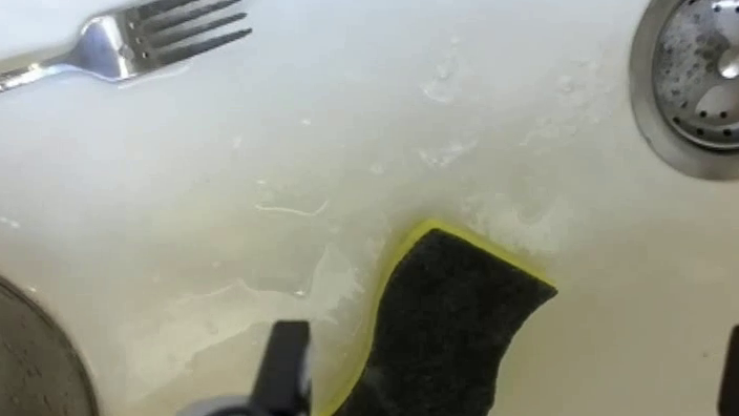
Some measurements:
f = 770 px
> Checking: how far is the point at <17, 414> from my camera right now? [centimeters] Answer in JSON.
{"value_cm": 30.7}
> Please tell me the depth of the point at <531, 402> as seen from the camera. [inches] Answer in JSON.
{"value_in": 15.6}
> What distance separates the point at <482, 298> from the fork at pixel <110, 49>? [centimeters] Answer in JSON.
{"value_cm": 19.6}
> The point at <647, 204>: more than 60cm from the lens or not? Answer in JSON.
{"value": false}
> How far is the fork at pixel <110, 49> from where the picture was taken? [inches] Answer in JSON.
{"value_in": 12.9}
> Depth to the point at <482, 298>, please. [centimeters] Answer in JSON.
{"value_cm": 35.8}
